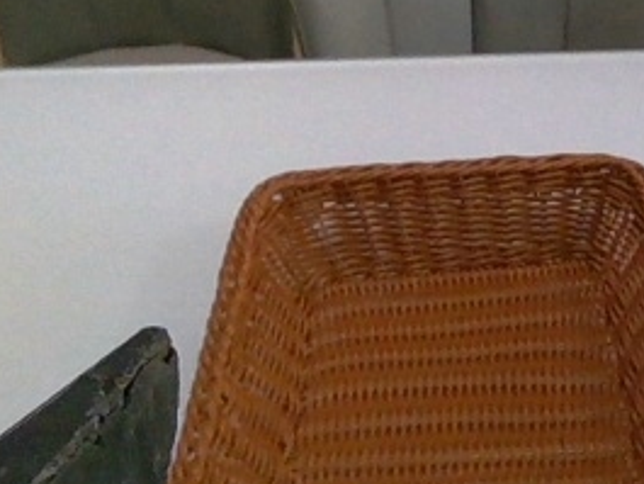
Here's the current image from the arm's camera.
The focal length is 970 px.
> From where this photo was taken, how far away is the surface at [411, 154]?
728 millimetres
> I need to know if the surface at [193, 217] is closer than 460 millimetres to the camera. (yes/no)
no
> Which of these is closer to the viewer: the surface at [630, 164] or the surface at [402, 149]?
the surface at [630, 164]
